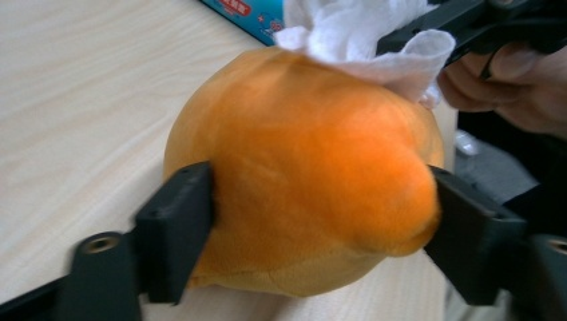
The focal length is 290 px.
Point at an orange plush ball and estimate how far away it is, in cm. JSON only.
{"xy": [301, 181], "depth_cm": 7.3}
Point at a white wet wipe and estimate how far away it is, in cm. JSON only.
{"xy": [364, 36], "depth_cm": 10.3}
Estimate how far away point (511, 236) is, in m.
0.065
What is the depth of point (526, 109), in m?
0.185
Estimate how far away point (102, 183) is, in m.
0.164
